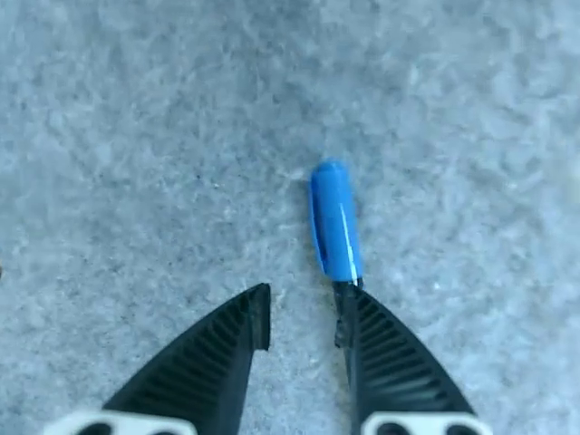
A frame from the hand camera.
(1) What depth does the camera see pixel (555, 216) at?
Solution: 14.9 cm.
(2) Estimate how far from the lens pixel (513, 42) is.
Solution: 13.9 cm.
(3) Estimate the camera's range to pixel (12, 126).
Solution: 14.2 cm.
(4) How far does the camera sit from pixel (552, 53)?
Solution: 14.0 cm.
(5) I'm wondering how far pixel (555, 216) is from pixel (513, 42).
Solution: 6.3 cm.
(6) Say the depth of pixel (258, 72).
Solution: 14.0 cm.
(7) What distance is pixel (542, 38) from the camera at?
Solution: 13.9 cm.
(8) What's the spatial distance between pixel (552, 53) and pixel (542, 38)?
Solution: 0.6 cm.
